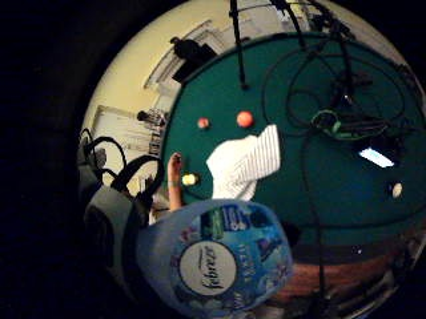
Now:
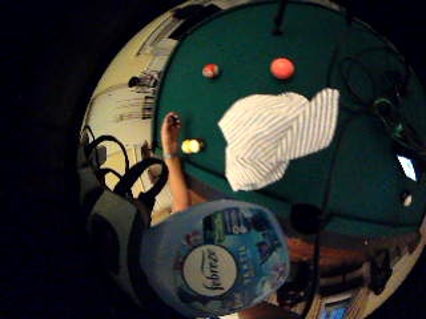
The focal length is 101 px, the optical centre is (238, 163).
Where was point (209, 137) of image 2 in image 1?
[202, 173]
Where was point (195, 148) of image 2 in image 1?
[191, 180]
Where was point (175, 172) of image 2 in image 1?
[176, 198]
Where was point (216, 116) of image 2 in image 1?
[206, 157]
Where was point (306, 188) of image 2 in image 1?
[274, 203]
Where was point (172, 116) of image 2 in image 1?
[176, 155]
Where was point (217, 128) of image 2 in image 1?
[206, 165]
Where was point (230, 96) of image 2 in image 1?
[215, 142]
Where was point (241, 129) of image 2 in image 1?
[218, 164]
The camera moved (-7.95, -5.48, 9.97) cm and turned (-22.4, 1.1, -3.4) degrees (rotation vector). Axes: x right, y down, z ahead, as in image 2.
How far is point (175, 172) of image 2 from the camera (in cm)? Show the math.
Match in image 1: (176, 198)
Lens distortion: too large to triangulate
Depth by eye ≈ 36.9 cm
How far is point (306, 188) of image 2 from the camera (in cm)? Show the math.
Match in image 1: (274, 203)
Lens distortion: too large to triangulate
Depth by eye ≈ 23.4 cm
